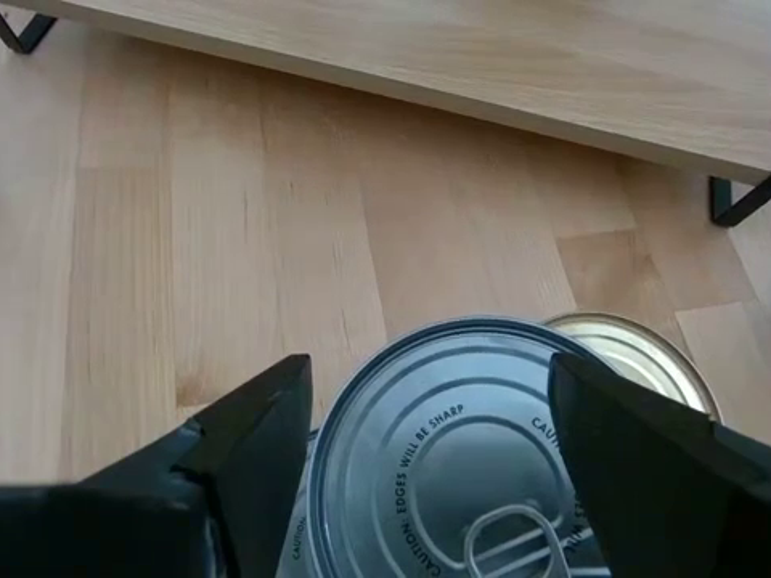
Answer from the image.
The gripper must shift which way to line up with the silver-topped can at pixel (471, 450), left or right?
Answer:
right
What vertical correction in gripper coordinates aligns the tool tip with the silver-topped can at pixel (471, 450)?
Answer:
down by 2.8 cm
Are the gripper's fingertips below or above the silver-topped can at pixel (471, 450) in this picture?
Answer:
above
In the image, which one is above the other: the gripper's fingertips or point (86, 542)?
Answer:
the gripper's fingertips
